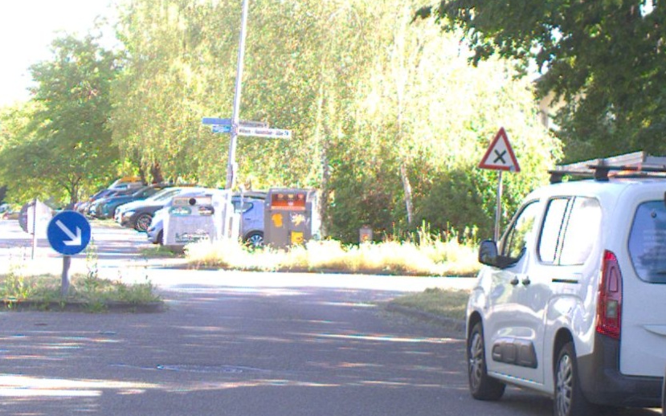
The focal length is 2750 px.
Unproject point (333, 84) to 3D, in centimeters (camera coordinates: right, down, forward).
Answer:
(3, -334, 7525)

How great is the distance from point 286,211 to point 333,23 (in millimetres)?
5396

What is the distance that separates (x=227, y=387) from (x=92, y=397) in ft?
6.60

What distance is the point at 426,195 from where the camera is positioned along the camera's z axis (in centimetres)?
7033

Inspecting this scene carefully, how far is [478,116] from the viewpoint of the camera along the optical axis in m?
68.6

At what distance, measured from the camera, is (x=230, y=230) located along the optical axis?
227ft

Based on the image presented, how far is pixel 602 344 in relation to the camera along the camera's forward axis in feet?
61.5

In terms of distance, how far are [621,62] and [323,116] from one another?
143 ft

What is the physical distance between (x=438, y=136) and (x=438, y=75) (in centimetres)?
256

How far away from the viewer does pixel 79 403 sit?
2029 cm

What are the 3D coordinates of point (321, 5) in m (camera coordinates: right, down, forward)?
(-0.30, -5.40, 73.87)

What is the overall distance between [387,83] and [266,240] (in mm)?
5671

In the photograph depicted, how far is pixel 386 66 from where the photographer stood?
6855 centimetres

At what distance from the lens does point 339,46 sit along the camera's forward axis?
69.6 m

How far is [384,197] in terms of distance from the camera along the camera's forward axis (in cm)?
7411

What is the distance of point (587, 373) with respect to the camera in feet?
62.7

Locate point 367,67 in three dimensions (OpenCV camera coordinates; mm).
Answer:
(891, -3598, 70804)
